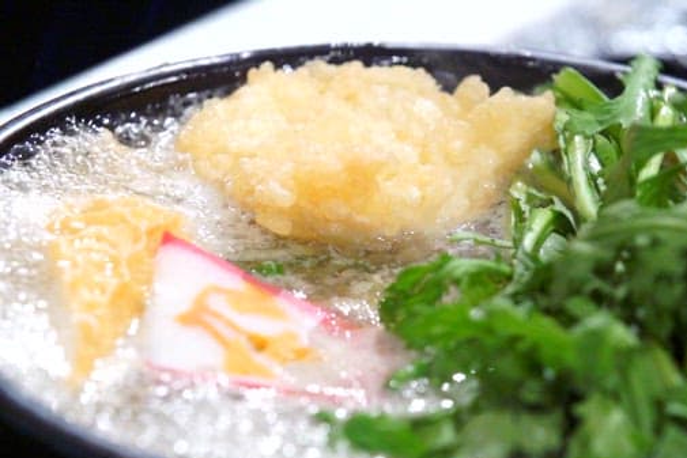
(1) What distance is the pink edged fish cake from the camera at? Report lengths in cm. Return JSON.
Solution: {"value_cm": 37.1}
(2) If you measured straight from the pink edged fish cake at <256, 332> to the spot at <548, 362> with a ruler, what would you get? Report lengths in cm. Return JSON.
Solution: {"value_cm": 6.8}
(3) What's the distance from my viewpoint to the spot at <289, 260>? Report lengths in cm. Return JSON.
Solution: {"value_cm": 41.4}
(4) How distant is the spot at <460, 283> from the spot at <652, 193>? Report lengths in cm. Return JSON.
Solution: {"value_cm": 4.4}
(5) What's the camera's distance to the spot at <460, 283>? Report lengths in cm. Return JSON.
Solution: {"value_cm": 36.4}
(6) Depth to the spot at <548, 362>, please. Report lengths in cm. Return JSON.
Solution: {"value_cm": 33.2}
